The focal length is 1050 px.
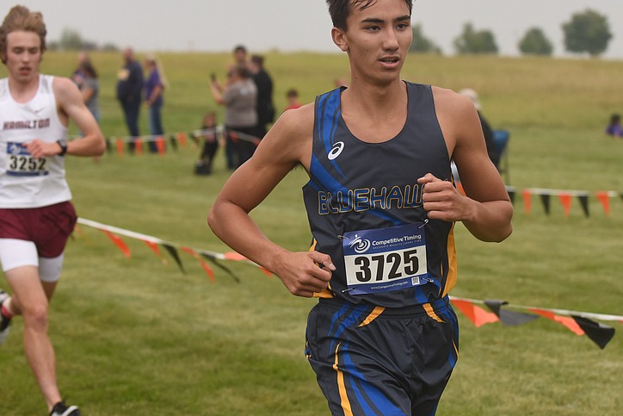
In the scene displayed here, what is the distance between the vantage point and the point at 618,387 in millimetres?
6648

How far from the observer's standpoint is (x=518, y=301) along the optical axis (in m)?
9.28

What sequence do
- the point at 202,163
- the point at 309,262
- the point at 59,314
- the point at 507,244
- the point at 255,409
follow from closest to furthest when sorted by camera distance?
the point at 309,262 → the point at 255,409 → the point at 59,314 → the point at 507,244 → the point at 202,163

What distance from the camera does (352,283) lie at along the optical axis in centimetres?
375

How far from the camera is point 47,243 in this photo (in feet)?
21.0

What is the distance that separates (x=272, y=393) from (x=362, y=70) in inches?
139

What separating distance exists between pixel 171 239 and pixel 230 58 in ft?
177

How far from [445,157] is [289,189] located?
14872mm

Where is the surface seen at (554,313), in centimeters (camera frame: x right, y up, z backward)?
(131, -57, -563)

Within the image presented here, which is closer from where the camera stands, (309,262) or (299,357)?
(309,262)

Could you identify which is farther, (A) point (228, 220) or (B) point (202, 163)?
(B) point (202, 163)

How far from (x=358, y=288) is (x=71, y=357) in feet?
15.1

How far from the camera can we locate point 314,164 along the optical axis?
149 inches

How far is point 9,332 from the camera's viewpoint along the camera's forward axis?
8656 millimetres

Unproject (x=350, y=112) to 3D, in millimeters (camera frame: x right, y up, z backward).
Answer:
(144, 351, -3831)

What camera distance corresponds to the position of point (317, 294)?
12.3ft

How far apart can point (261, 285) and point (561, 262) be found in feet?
10.8

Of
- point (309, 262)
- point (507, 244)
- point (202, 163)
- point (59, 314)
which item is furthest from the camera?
point (202, 163)

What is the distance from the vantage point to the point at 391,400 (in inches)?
143

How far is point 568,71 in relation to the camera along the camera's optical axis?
55.4 metres

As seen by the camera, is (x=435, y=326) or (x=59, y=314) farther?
(x=59, y=314)

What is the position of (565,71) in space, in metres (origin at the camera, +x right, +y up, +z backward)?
(13.63, 7.33, -55.39)

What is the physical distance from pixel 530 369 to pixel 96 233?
7756 mm
